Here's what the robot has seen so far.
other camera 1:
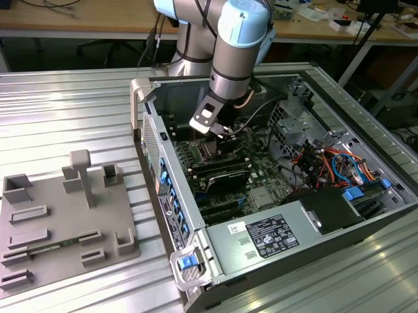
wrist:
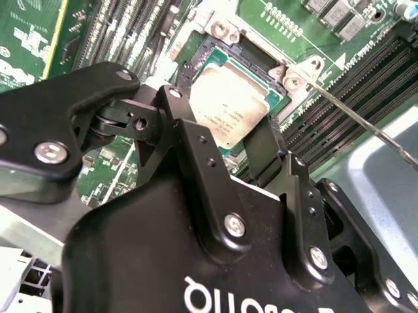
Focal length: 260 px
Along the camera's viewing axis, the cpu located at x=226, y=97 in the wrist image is 0.138 metres out.
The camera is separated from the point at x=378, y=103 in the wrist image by 0.143 metres.
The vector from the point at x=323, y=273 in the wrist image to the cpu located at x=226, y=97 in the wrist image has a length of 0.095 metres.
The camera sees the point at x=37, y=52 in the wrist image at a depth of 0.136 metres.
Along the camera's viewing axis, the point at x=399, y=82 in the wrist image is 0.135 metres out.
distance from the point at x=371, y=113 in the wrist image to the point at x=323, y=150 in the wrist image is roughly 0.034 metres
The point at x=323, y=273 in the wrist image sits 0.071 metres from the camera.
